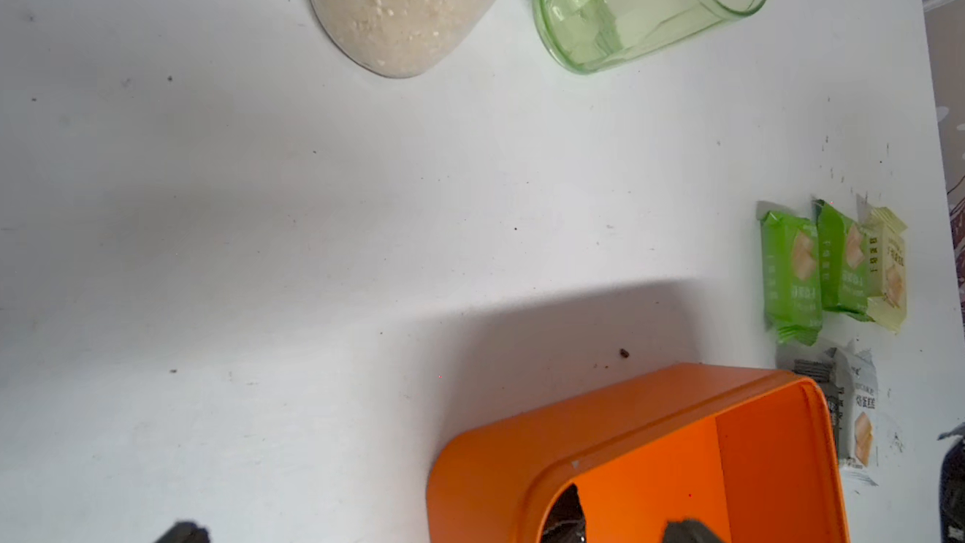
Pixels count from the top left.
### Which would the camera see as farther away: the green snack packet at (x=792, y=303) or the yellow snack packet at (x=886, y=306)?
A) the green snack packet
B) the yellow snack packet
B

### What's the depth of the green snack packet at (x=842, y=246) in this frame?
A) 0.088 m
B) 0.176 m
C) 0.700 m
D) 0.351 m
D

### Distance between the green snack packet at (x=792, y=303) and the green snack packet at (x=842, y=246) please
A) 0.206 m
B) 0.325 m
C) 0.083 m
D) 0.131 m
C

